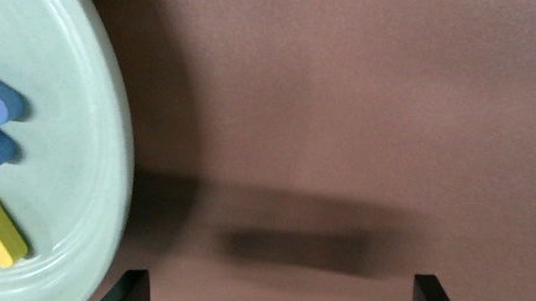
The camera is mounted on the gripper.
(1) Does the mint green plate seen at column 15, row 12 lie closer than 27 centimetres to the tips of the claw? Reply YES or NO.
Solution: YES
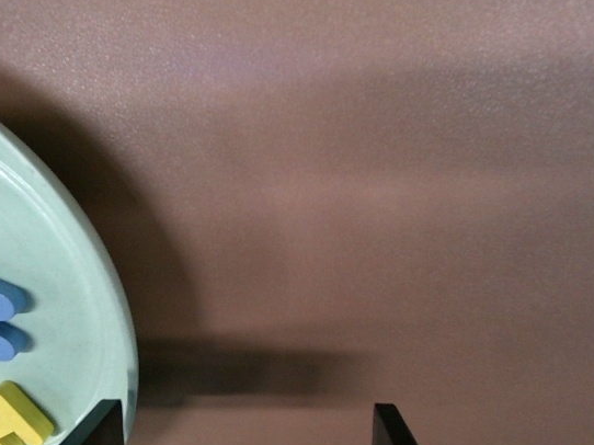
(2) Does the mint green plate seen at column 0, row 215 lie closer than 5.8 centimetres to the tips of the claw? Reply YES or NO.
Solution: NO
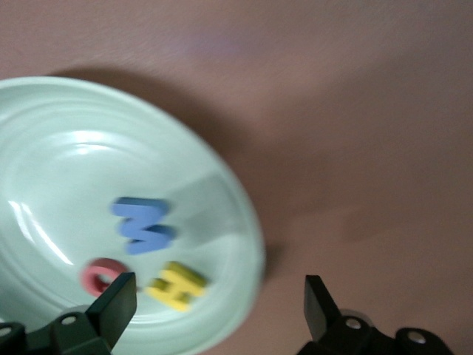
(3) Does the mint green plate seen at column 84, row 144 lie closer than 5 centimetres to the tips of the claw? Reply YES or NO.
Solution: NO
